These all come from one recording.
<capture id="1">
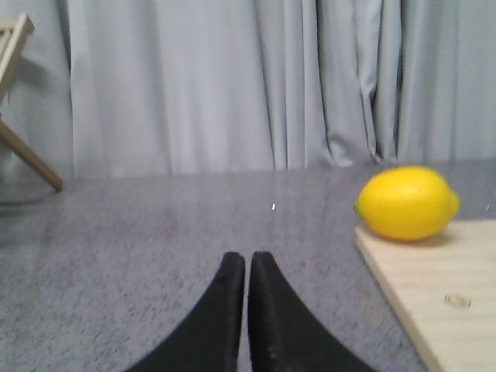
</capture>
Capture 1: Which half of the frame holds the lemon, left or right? Right
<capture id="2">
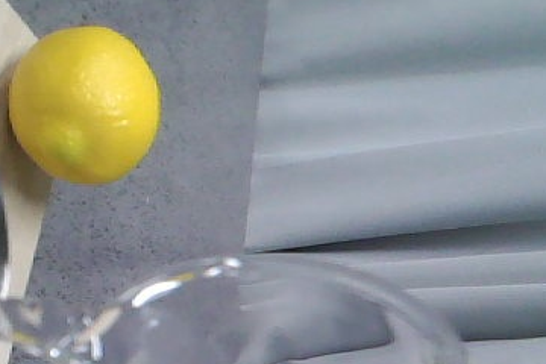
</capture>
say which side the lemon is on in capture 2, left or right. Left
